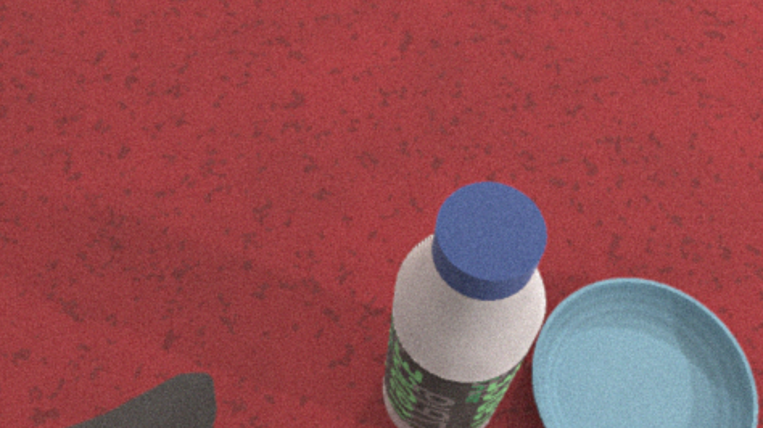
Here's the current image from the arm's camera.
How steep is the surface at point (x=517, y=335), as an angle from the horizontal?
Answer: 69°
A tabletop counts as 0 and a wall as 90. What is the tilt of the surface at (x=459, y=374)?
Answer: 89°
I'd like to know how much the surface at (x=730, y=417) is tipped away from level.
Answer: 42°
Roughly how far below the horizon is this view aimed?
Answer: 60°
